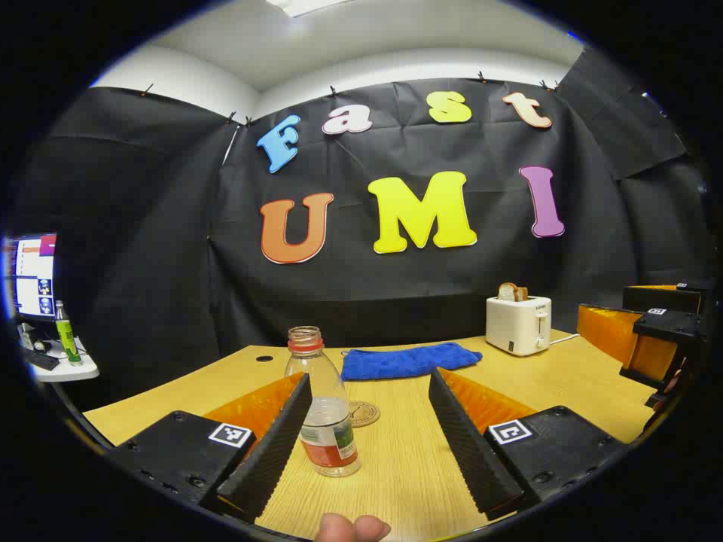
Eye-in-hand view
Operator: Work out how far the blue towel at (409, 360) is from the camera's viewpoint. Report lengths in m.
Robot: Looks like 0.509 m.
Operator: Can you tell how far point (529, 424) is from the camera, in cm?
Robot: It's roughly 5.6 cm from the lens.
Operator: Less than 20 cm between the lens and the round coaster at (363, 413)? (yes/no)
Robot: no
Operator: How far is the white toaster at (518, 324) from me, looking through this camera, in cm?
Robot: Estimated at 45.7 cm.
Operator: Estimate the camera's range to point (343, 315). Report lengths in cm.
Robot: It's about 75.2 cm away.
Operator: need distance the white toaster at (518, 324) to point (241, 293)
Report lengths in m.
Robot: It's about 0.899 m.
